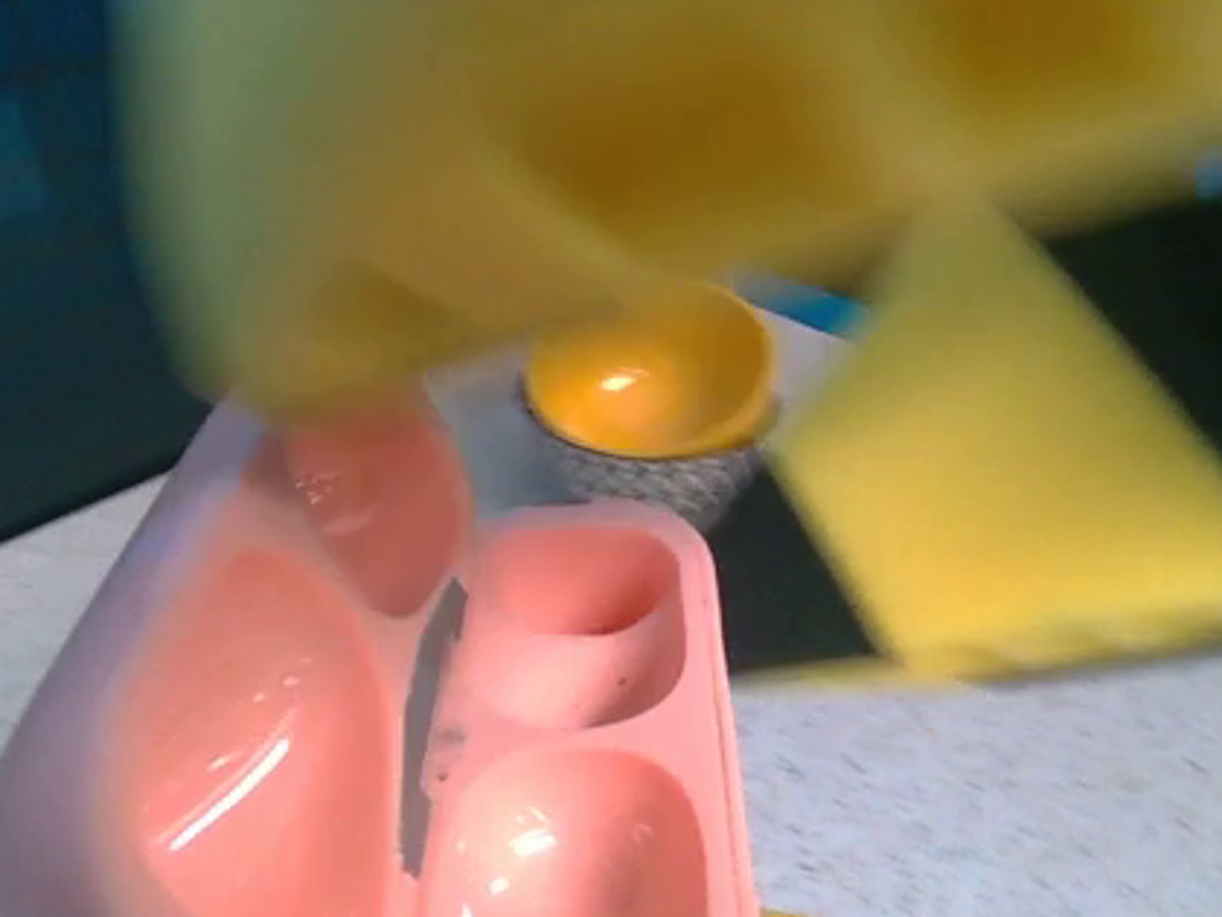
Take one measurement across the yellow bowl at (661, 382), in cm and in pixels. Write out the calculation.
Physical size ≈ 10.7 cm
Edge pixels: (546, 424), (772, 348)
Size in the image = √((772 − 546)² + (424 − 348)²) = 238 px
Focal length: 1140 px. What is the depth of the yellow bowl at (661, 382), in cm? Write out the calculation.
Depth = focal length × physical size / size in the image = 1140 × 10.7 / 238 = 51.3 cm
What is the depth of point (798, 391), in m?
0.654
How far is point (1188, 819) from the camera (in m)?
0.404
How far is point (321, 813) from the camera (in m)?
0.061
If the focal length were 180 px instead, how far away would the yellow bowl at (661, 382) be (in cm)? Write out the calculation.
Depth = focal length × physical size / size in the image = 180 × 10.7 / 238 = 8.1 cm
